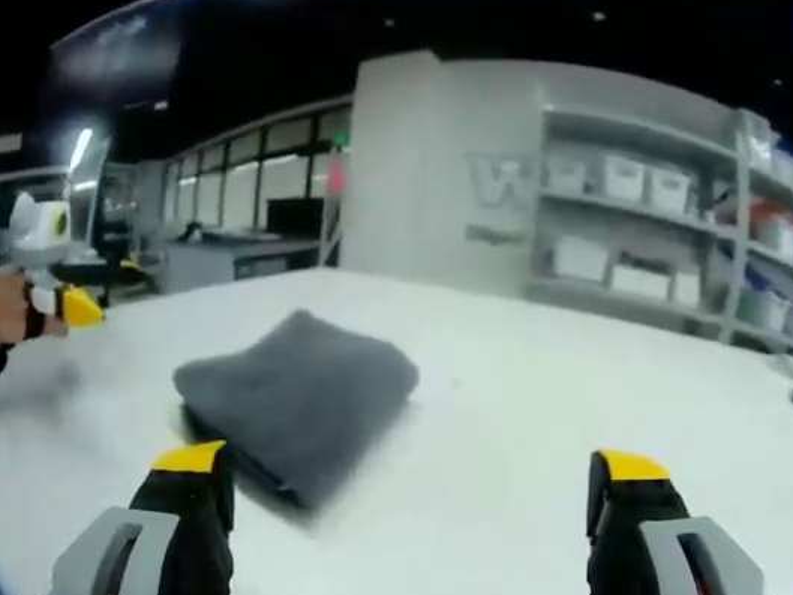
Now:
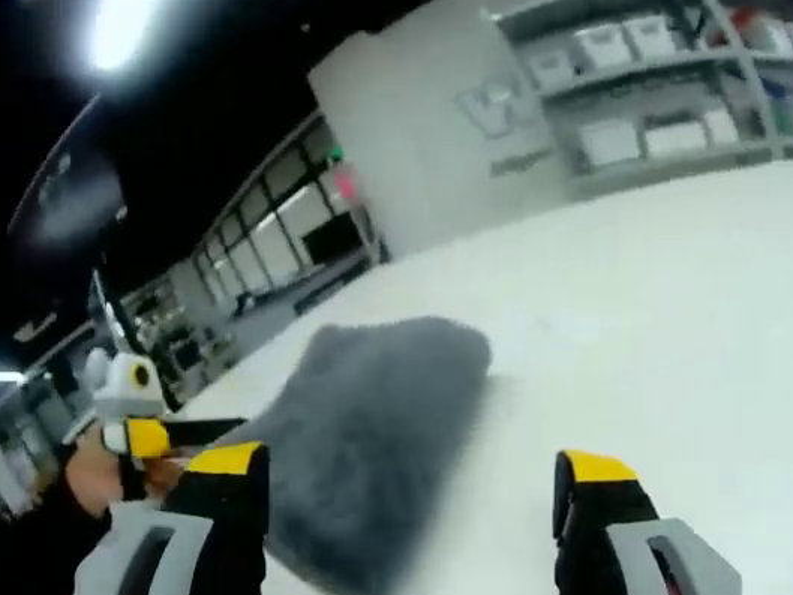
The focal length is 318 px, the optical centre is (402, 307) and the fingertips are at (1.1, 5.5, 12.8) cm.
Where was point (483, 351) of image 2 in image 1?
[413, 381]
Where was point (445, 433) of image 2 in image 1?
[369, 429]
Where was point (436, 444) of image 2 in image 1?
[362, 433]
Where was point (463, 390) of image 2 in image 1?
[390, 403]
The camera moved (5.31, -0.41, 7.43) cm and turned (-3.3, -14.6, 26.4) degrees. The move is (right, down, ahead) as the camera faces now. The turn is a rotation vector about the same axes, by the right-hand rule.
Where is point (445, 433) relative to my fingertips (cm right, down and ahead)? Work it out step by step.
Same point in image 1: (369, 429)
Lens distortion: small
Without the rotation = (369, 429) rotated by (3.3, 14.6, -26.4) degrees = (502, 395)
Parallax in x = 502 - 445 = 57 px
Pixels from centre = 502 - 402 = 100 px
Depth = (focal length * move right - pixels from centre * move ahead) / parallax = (318 * 5.31 - 100 * 7.43) / 57 = (1688.58 - 743) / 57 = 945.58 / 57 = 16.6 cm
Right of the camera ~ 2.4 cm
Down from the camera ~ 7.0 cm
Offset = (right, down, depth) - fingertips = (2.4, 7.0, 16.6) - (1.1, 5.5, 12.8) = (1.3, 1.5, 3.8) cm
Between the fingers? no
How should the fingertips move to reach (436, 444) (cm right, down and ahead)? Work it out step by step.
Same point in image 1: (362, 433)
Lens distortion: small
Without the rotation = (362, 433) rotated by (3.3, 14.6, -26.4) degrees = (497, 402)
Parallax in x = 497 - 436 = 61 px
Pixels from centre = 497 - 402 = 95 px
Depth = (focal length * move right - pixels from centre * move ahead) / parallax = (318 * 5.31 - 95 * 7.43) / 61 = (1688.58 - 705.85) / 61 = 982.73 / 61 = 16.1 cm
Right of the camera ~ 1.9 cm
Down from the camera ~ 7.4 cm
Offset = (right, down, depth) - fingertips = (1.9, 7.4, 16.1) - (1.1, 5.5, 12.8) = (0.8, 1.9, 3.3) cm
Between the fingers? no
